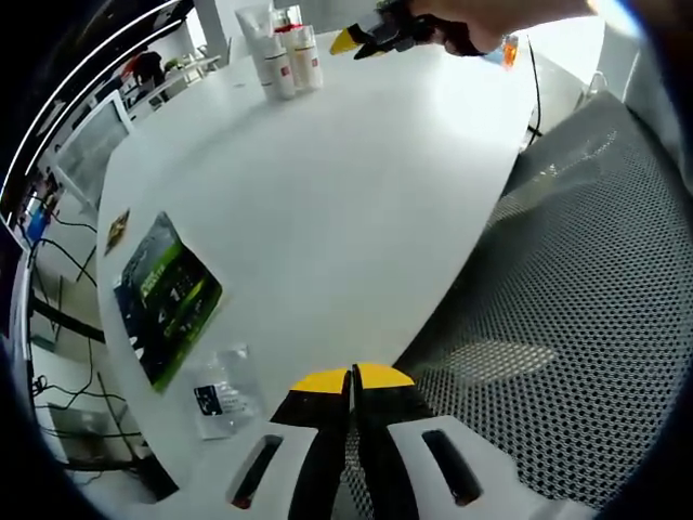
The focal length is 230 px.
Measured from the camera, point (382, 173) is 19.2 cm away.
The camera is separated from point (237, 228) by 17.8 cm.
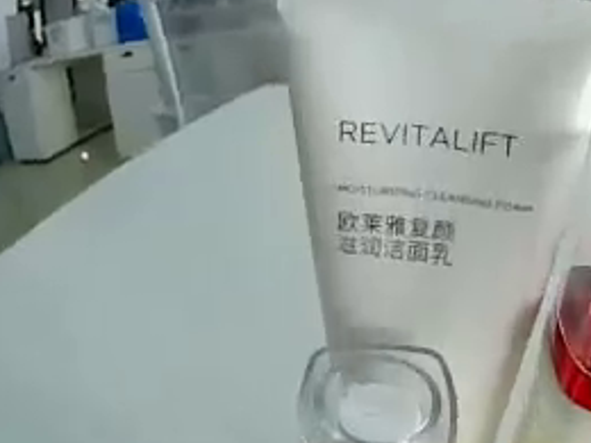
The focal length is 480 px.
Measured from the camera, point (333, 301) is 9.9 cm away.
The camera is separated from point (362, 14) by 7.6 cm.
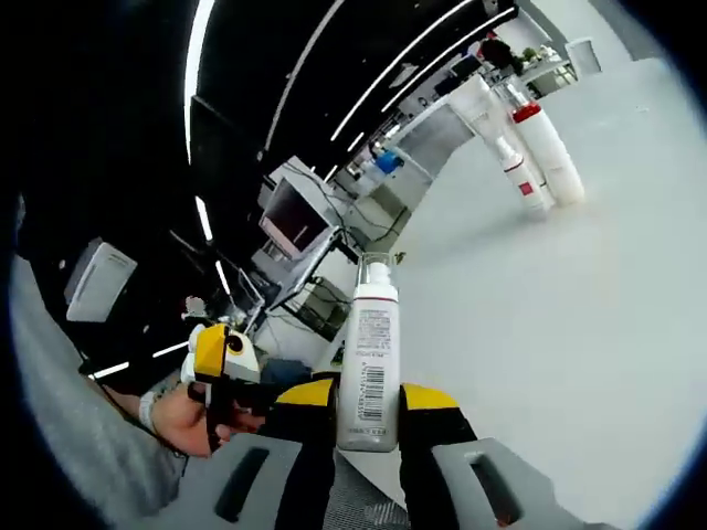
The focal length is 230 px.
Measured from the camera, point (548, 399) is 10.8 cm away.
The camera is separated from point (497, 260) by 25.6 cm.
